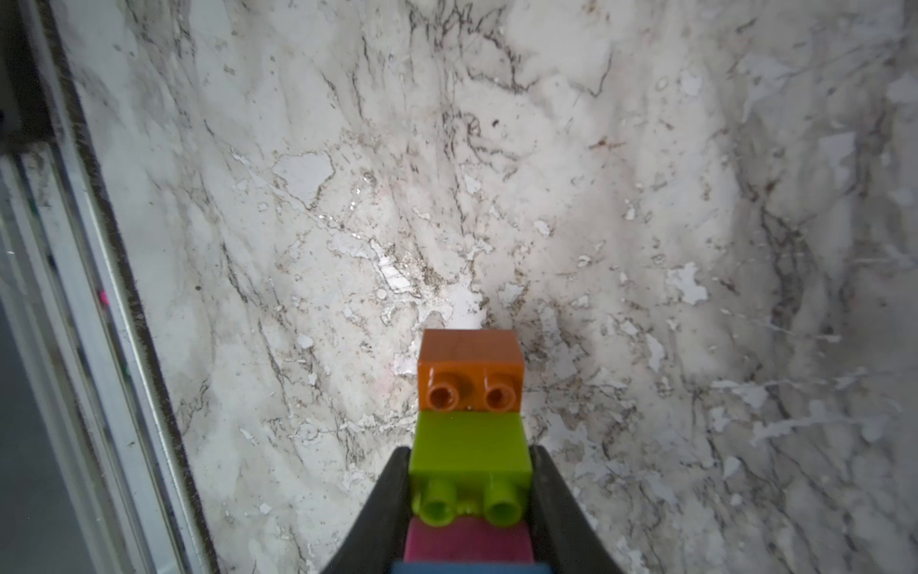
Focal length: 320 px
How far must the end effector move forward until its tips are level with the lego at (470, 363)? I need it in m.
0.010 m
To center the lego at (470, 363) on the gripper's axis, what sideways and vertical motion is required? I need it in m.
right: 0.002 m, then up: 0.028 m
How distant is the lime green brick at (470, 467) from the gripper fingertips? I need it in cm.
1.9 cm
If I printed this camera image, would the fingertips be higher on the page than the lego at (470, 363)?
no
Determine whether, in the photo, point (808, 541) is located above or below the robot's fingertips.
below
